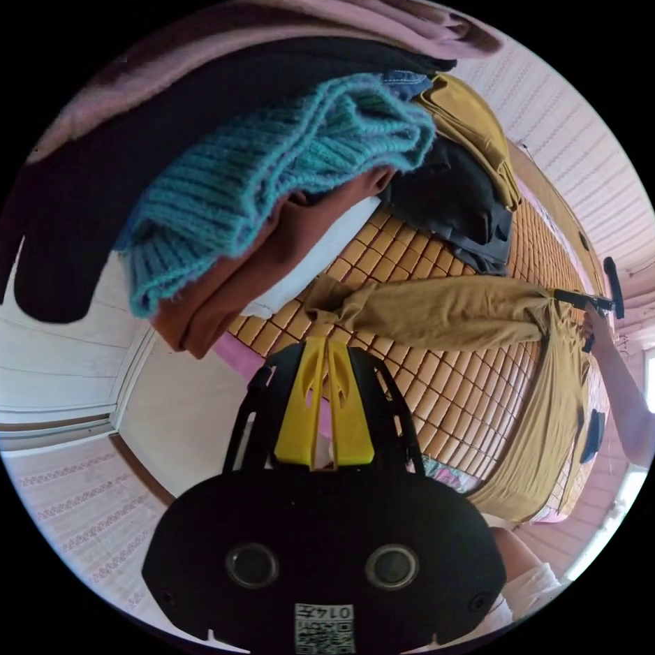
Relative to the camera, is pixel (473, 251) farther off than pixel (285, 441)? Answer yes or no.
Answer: yes
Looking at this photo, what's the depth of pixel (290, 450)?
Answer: 5.9 centimetres
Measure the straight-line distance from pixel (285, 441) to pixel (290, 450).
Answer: 0.4 centimetres
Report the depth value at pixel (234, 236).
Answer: 7.4 centimetres
